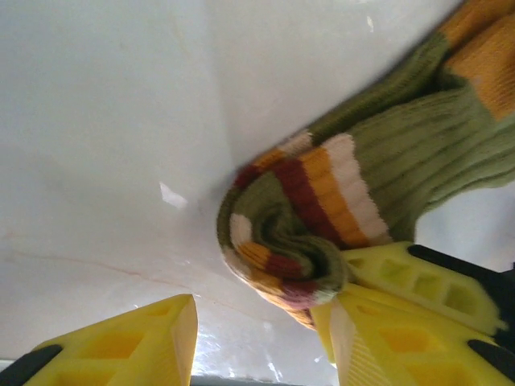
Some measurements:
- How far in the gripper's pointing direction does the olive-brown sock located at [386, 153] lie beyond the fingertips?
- 3.7 cm
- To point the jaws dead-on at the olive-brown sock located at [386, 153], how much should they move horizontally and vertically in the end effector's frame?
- 4.4 cm to the right, 3.6 cm up
